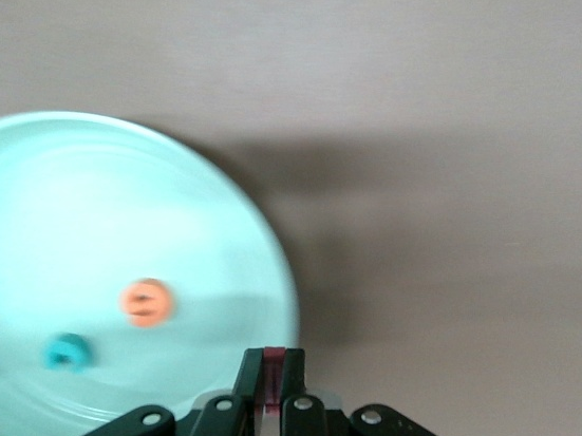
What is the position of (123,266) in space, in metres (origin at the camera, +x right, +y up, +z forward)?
(-0.088, -0.025, 0.216)

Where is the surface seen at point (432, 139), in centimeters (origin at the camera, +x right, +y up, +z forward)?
(7.1, 3.9, 20.3)

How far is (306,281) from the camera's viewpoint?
223 millimetres

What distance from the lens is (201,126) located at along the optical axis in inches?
7.95

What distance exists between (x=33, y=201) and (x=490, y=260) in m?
0.240

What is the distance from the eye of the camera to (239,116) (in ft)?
0.657

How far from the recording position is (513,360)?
0.773 feet

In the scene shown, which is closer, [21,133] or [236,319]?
[21,133]

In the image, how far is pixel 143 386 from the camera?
23.4cm

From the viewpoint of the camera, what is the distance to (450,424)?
24.8 centimetres

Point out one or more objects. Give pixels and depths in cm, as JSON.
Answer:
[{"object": "green plate", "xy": [86, 203], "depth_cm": 20.6}]

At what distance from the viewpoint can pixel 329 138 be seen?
0.666 feet

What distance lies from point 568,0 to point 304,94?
0.129 metres

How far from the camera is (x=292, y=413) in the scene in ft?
0.371

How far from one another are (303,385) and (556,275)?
0.551 feet

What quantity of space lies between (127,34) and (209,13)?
0.040 metres

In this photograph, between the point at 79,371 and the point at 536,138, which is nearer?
the point at 536,138

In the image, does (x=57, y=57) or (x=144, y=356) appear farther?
(x=144, y=356)
